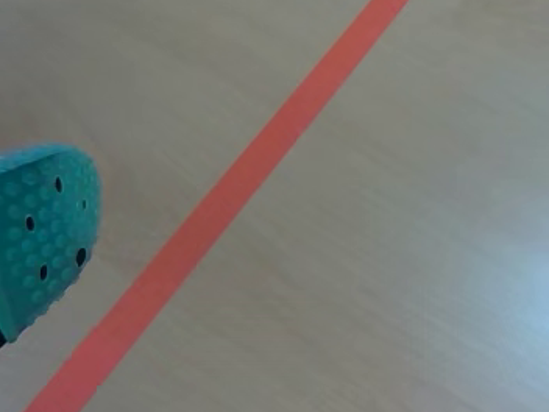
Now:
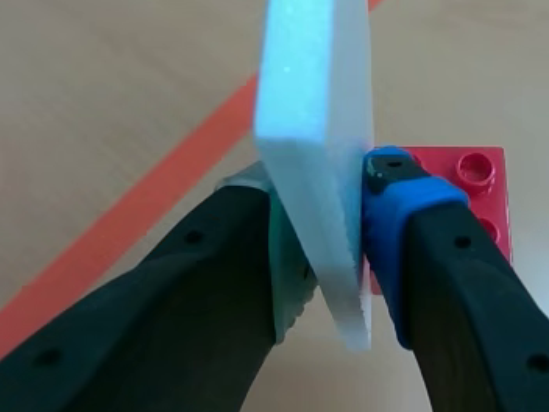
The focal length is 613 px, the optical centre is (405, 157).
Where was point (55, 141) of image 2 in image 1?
[149, 146]
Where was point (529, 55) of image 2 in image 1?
[540, 44]
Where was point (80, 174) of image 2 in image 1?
[174, 172]
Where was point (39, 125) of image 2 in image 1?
[133, 133]
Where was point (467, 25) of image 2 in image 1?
[484, 21]
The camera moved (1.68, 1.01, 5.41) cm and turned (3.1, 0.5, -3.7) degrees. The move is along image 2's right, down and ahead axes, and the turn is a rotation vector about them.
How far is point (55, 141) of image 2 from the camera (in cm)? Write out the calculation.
Same point in image 1: (149, 146)
Lens distortion: small
With the camera's turn undone = (149, 146) rotated by (-3.1, -0.5, 3.7) degrees = (143, 162)
Shift in x = 143 - 55 = 88 px
Pixels from centre = 143 - 405 = -262 px
Depth = (focal length * move right - pixels from centre * move ahead) / shift = (613 * 1.68 - (-262) * 5.41) / 88 = (1029.84 - (-1417.42)) / 88 = 2447.26 / 88 = 27.8 cm
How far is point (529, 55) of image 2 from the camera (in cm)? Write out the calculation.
Same point in image 1: (540, 44)
Lens distortion: small
With the camera's turn undone = (540, 44) rotated by (-3.1, -0.5, 3.7) degrees = (539, 87)
Shift in y = 87 - 55 = 32 px
Pixels from centre = 87 - 157 = -70 px
Depth = (focal length * move down - pixels from centre * move ahead) / shift = (613 * 1.01 - (-70) * 5.41) / 32 = (619.13 - (-378.7)) / 32 = 997.83 / 32 = 31.2 cm
